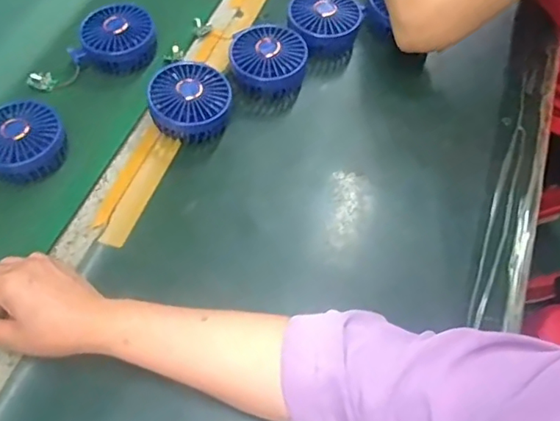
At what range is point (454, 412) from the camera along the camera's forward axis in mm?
304

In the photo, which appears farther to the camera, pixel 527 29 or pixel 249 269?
pixel 527 29

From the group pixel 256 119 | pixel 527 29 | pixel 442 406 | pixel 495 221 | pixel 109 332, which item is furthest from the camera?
pixel 527 29

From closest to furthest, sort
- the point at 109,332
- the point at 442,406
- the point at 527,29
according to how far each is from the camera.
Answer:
the point at 442,406
the point at 109,332
the point at 527,29

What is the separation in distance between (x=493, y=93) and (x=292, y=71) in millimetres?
239

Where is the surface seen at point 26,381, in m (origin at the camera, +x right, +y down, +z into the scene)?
(-0.206, 0.139, 0.443)

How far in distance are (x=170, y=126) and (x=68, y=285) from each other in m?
0.192

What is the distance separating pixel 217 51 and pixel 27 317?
37.7cm

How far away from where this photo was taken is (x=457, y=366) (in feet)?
1.054

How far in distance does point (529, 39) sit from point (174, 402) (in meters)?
0.586

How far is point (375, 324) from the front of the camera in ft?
1.330

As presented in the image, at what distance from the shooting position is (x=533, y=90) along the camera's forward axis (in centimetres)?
63.3

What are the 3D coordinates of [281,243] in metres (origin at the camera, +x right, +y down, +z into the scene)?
(0.001, 0.034, 0.560)

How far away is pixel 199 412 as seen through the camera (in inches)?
17.46

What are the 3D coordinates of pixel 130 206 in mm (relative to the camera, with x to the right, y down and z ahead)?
(-151, -4, 547)

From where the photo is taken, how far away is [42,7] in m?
0.747

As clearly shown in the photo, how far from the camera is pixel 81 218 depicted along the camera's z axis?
1.772 ft

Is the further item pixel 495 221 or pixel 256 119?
pixel 256 119

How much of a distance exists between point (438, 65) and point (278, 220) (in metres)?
0.298

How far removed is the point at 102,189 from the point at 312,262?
0.751ft

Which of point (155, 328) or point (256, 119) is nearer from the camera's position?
point (155, 328)

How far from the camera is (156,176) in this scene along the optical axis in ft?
1.857

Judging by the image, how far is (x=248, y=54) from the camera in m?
0.607
